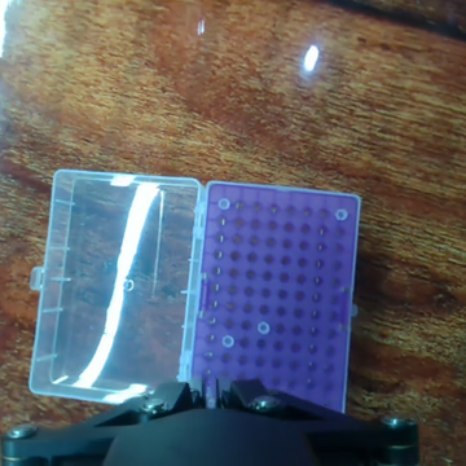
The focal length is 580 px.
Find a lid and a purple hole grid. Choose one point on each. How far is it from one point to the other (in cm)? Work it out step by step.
Lid: at (114, 280), depth ≈ 35.0 cm
Purple hole grid: at (281, 234), depth ≈ 30.8 cm
Difference across the image ≈ 10.0 cm
Depth difference = 35.0 - 30.8 = 4.2 cm
Total distance = sqrt(difference across the image^2 + depth difference^2) = sqrt(10.0^2 + 4.2^2) = 10.8 cm
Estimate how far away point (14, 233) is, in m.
0.352
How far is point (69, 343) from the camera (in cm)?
34.7
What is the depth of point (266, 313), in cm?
30.5
